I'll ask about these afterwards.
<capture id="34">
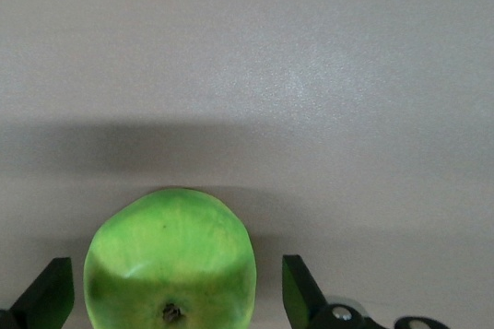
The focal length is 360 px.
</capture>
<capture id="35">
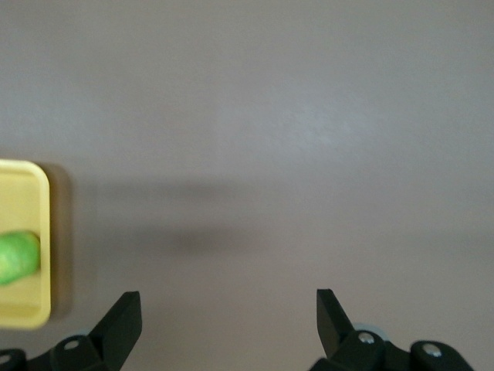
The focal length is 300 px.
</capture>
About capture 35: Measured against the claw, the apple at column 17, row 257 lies left.
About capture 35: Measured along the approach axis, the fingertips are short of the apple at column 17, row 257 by 0.26 meters.
